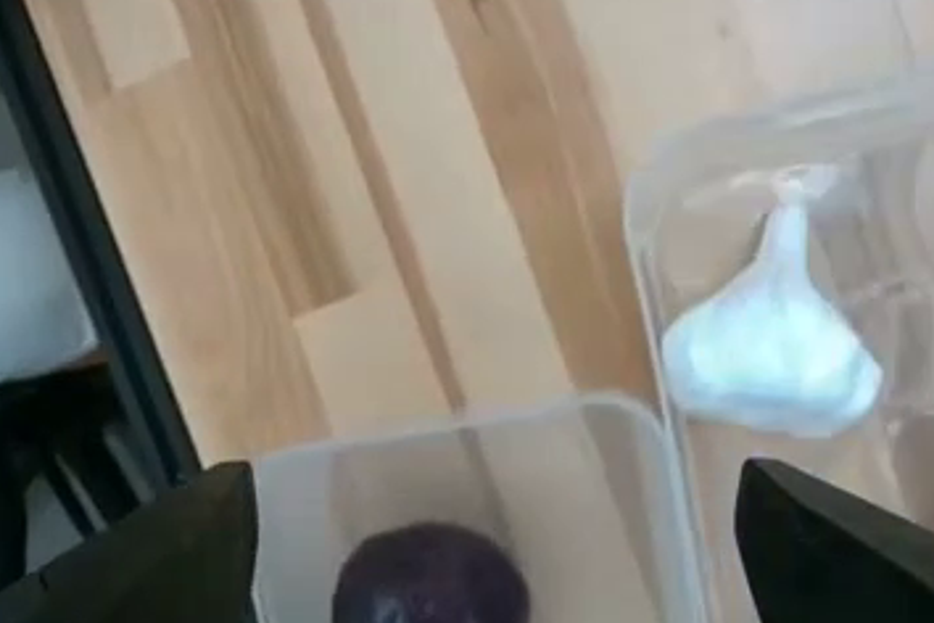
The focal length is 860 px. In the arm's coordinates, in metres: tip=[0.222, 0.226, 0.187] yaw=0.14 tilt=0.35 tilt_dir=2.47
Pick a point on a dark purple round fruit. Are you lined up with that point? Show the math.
Dark purple round fruit: at (428, 597)
Spot straight below the gripper: (584, 356)
Gap right in the picture ~ -0.044 m
Gap up in the picture ~ -0.073 m
Picture right, in the arm's axes = (cos(yaw), sin(yaw)) = (cos(0.14), sin(0.14)) = (0.990, 0.140)
Picture up, in the arm's axes = (-sin(yaw), cos(yaw)) = (-0.140, 0.990)
Move = gap right * picture right + gap up * picture up = -0.044 * (0.990, 0.140) + (-0.073) * (-0.140, 0.990) = (-0.033, -0.078) m
Target = tip + move = (0.222, 0.226) + (-0.033, -0.078) = (0.189, 0.148) m
Distance to move = sqrt((-0.033)**2 + (-0.078)**2) = 0.085 m
Lined up (within 0.02 m)? 0.085 >= 0.02, so no
